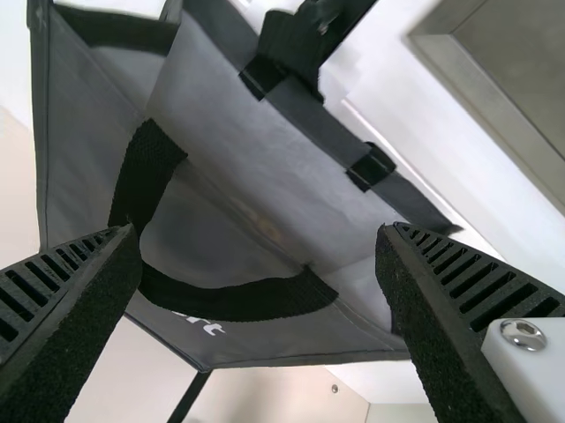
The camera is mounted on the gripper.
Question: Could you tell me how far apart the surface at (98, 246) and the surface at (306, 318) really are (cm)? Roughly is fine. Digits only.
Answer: 18

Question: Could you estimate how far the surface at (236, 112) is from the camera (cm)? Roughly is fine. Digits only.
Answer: 30

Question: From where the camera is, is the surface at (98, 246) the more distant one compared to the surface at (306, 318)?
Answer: nope

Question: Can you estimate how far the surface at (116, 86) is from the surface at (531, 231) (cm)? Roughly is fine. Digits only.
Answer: 52

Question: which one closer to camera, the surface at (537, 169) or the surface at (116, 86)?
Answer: surface at (116, 86)

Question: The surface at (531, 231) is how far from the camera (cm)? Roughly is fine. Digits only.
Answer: 46

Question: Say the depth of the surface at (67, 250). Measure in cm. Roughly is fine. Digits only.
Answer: 9

